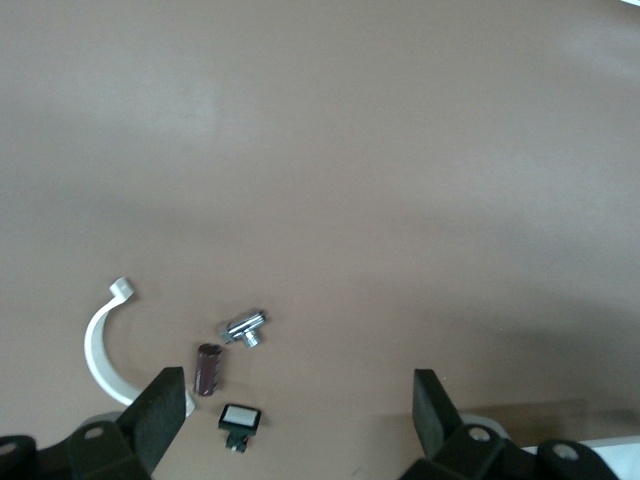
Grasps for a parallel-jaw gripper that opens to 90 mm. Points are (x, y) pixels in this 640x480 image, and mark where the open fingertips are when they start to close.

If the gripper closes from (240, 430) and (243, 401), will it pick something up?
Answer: Yes

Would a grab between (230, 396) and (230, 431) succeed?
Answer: Yes

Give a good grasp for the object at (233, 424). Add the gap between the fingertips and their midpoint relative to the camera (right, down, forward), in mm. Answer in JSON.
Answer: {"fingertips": [[212, 411], [270, 421]], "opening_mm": 79, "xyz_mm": [-109, 232, 519]}

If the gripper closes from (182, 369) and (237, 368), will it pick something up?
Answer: Yes

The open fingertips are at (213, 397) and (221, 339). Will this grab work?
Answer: Yes

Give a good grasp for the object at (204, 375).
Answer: [[191, 365], [228, 370]]

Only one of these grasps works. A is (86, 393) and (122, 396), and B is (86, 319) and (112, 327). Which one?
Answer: B

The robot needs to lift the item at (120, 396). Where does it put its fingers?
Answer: [[78, 335], [115, 336]]

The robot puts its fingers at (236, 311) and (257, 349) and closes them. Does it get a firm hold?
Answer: Yes

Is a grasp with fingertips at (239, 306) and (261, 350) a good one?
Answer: Yes

